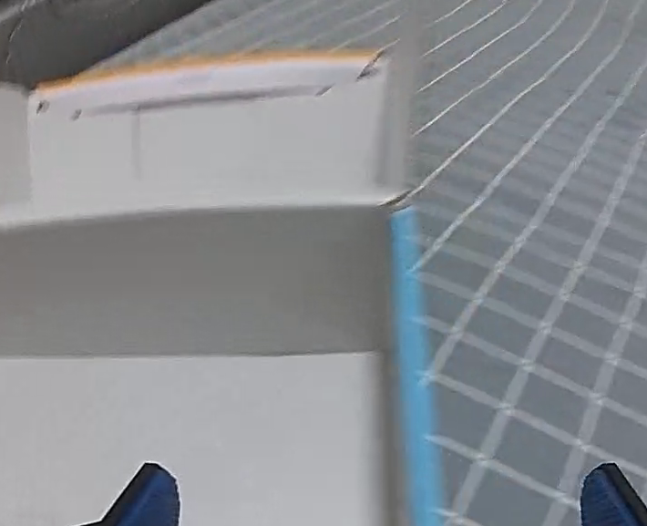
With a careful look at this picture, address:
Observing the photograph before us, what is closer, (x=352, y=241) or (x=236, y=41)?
(x=352, y=241)

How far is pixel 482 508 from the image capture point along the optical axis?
0.888ft

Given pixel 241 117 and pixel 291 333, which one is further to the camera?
pixel 241 117

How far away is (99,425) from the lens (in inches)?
12.68

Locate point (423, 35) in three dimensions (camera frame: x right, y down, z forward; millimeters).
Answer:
(133, -324, 740)

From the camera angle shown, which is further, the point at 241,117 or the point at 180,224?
the point at 241,117

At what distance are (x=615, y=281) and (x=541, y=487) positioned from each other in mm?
189

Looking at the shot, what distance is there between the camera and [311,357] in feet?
1.133

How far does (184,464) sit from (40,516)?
0.327 feet

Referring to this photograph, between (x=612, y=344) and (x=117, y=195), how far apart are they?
433 mm

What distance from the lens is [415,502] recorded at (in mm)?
169

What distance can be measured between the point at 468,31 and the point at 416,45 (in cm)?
9.8

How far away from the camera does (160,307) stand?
1.046 feet

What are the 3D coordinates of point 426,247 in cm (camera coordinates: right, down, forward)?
(7.7, -1.2, 41.7)

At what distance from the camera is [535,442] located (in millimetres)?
293

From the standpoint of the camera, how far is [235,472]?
0.296 m

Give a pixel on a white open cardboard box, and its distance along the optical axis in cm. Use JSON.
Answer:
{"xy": [153, 296], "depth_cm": 31.2}

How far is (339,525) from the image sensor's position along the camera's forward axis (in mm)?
271
